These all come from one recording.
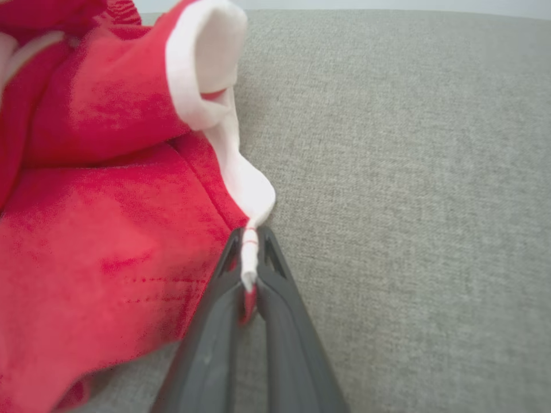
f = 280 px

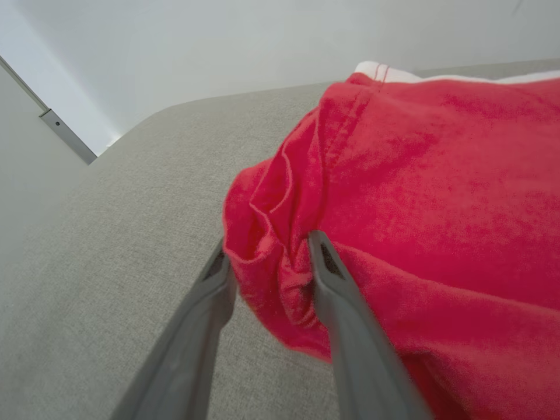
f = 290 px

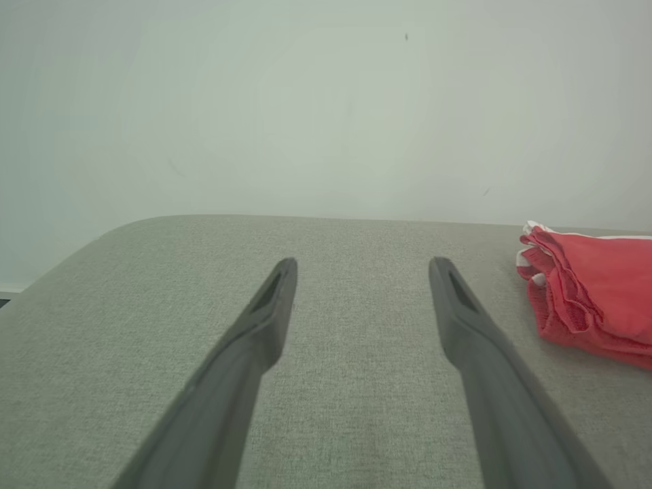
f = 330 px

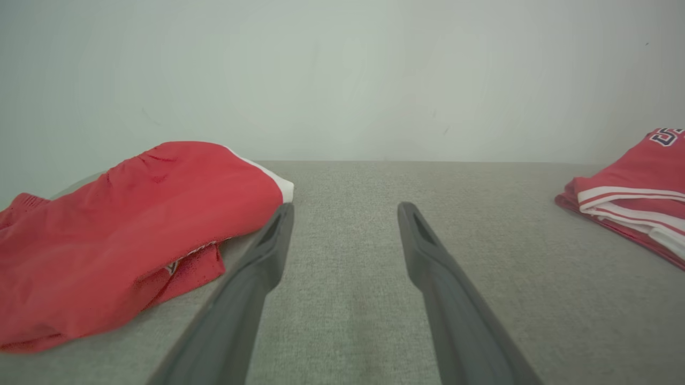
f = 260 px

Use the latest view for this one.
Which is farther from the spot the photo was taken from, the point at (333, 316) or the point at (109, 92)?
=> the point at (109, 92)
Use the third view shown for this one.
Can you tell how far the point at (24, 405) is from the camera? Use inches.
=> 8.7 inches
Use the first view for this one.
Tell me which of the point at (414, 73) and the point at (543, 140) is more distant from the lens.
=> the point at (414, 73)
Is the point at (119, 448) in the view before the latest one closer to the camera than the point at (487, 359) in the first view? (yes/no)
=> no
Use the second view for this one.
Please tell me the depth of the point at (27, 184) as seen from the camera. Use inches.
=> 32.4 inches
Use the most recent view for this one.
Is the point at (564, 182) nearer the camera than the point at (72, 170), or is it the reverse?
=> the point at (564, 182)
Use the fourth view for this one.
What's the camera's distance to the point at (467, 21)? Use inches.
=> 17.3 inches
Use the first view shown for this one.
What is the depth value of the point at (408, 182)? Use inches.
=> 4.5 inches
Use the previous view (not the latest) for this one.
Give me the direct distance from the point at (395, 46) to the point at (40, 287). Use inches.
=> 22.7 inches
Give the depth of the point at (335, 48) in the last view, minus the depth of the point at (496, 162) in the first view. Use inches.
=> 13.0 inches
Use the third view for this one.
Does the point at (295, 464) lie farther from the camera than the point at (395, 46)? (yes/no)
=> no
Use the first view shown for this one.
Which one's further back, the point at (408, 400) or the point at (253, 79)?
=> the point at (253, 79)
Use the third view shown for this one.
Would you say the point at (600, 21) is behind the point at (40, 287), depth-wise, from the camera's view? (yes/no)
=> yes
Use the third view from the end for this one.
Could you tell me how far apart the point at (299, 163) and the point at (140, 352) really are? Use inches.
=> 5.8 inches
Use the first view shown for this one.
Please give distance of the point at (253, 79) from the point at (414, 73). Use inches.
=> 3.6 inches
